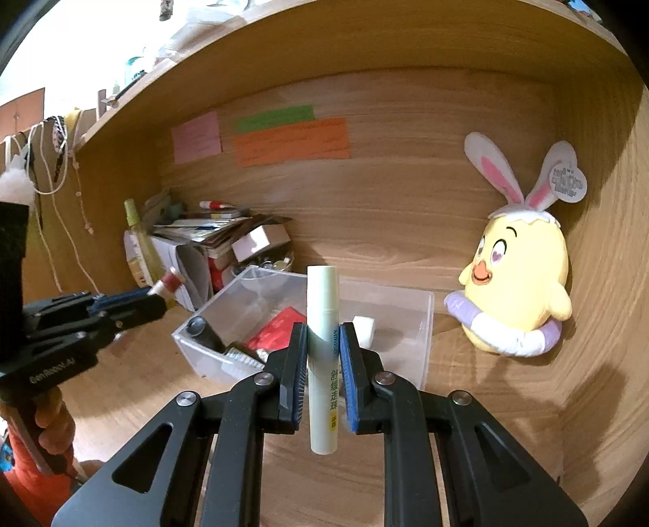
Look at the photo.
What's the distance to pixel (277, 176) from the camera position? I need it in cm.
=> 40.1
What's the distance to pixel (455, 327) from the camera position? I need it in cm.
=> 31.4
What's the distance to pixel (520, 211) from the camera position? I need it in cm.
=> 20.9
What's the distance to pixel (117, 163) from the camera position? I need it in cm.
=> 37.9
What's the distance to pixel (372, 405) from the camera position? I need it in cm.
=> 7.1
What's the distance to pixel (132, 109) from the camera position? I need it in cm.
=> 21.6
